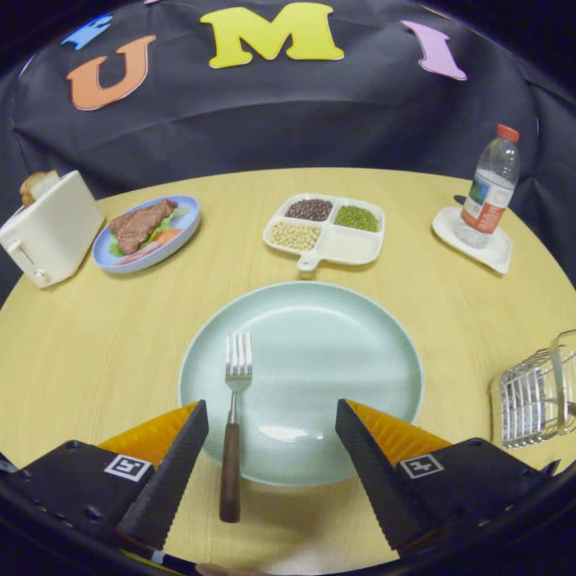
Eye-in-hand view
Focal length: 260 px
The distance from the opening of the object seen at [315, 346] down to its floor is 21 mm.
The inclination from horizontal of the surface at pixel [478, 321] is 0 deg.
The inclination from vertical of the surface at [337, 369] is 87 deg.
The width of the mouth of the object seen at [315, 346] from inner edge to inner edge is 189 mm.
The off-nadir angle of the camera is 41 deg.
